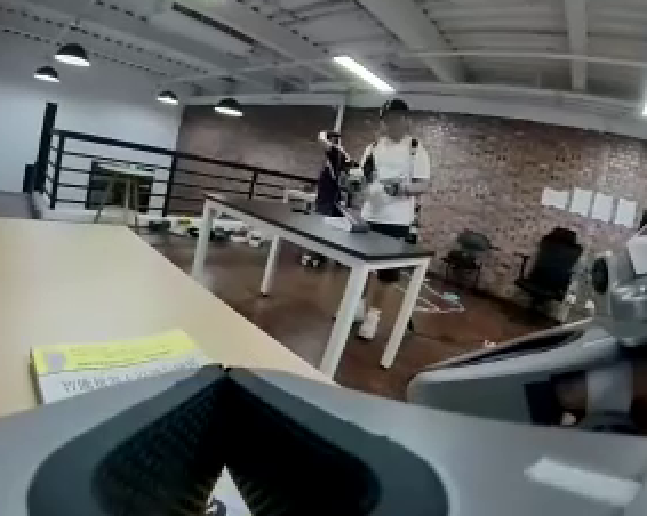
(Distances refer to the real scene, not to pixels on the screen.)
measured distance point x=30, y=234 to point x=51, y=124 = 383 centimetres
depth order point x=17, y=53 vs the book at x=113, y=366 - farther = point x=17, y=53
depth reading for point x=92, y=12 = 320 centimetres
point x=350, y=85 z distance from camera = 520 centimetres
